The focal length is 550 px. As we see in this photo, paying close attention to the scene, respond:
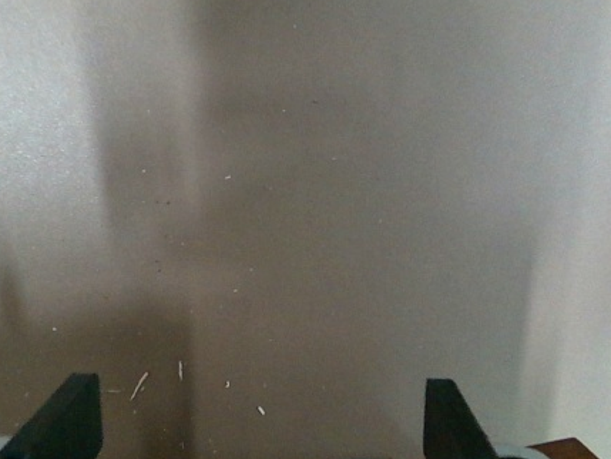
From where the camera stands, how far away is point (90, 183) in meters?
0.23

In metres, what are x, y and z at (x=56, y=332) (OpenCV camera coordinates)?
(-0.114, 0.047, 0.250)

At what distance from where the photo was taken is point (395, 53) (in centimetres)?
24.6

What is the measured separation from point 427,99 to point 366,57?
37mm

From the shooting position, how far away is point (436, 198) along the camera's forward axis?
277 mm

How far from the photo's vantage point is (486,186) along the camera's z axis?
28.2 centimetres

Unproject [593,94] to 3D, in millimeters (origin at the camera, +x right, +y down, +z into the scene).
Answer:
(145, -68, 280)

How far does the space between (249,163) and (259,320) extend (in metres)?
0.08

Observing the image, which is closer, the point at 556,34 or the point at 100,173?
the point at 100,173

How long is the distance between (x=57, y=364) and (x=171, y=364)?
0.05 meters

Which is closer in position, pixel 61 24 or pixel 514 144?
pixel 61 24

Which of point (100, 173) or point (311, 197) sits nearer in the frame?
point (100, 173)

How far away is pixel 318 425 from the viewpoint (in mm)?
306

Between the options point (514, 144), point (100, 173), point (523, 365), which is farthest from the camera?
point (523, 365)

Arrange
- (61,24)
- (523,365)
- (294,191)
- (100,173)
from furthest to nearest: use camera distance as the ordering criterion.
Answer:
(523,365)
(294,191)
(100,173)
(61,24)

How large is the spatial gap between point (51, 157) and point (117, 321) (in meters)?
0.08

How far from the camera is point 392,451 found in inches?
12.84

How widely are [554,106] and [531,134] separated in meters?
0.02

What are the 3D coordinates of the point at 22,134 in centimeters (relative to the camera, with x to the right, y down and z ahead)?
(-11.5, -3.8, 21.7)

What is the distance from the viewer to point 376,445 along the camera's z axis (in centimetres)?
32.2

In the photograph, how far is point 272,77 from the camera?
0.24 m

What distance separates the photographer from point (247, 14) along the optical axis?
0.22 meters

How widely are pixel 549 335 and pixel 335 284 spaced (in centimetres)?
14.0
